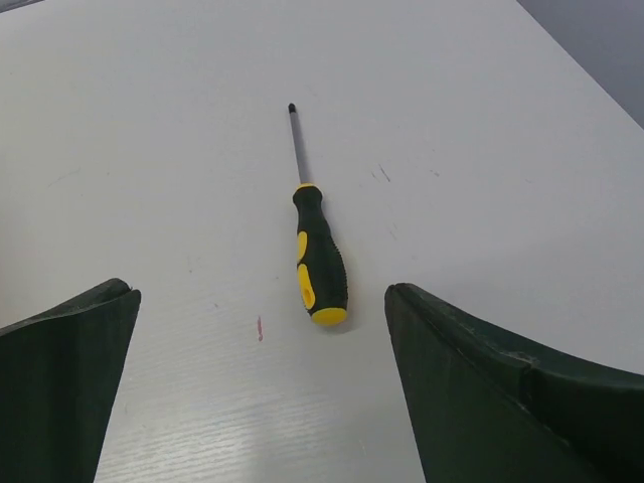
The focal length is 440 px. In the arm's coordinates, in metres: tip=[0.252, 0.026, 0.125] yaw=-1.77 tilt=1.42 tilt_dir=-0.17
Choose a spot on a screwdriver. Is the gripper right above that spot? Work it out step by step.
Screwdriver: pixel (322, 279)
Spot straight below the gripper: (295, 378)
Gap right in the picture ≈ 0.020 m
Gap up in the picture ≈ 0.048 m
Picture right, in the arm's axes = (cos(yaw), sin(yaw)) = (cos(-1.77), sin(-1.77)) = (-0.198, -0.980)
Picture up, in the arm's axes = (-sin(yaw), cos(yaw)) = (0.980, -0.198)
Move = gap right × picture right + gap up × picture up = 0.020 × (-0.198, -0.980) + 0.048 × (0.980, -0.198) = (0.043, -0.029) m
New position = tip + move = (0.252, 0.026) + (0.043, -0.029) = (0.295, -0.003) m
Distance to move = √(0.043² + (-0.029)²) = 0.052 m
Lined up (within 0.02 m)? 0.052 ≥ 0.02, so no
